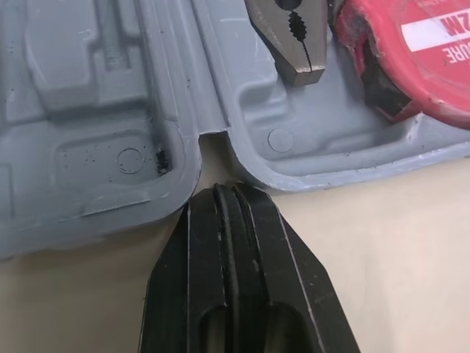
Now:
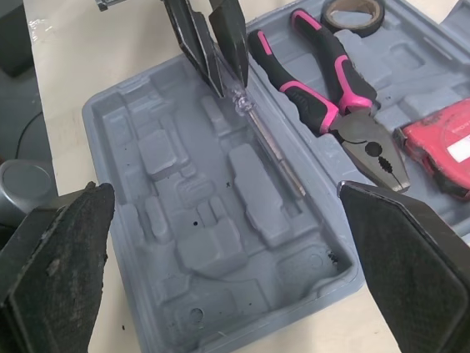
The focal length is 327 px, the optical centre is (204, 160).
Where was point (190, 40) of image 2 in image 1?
out of view
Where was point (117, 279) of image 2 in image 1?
out of view
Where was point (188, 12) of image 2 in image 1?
out of view
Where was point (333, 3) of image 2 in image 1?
out of view
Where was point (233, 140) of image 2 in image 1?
out of view
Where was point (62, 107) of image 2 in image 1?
out of view
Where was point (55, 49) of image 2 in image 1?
out of view
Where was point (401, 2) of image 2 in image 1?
out of view
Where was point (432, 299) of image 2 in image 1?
on the gripper
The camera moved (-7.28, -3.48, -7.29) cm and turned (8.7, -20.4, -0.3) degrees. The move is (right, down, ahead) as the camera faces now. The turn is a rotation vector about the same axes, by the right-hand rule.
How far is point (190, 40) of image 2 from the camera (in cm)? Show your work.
Match in image 1: out of view, so can't triangulate
Depth ≈ 19.3 cm
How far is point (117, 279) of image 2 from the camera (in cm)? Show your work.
Match in image 1: out of view, so can't triangulate
Depth ≈ 20.1 cm
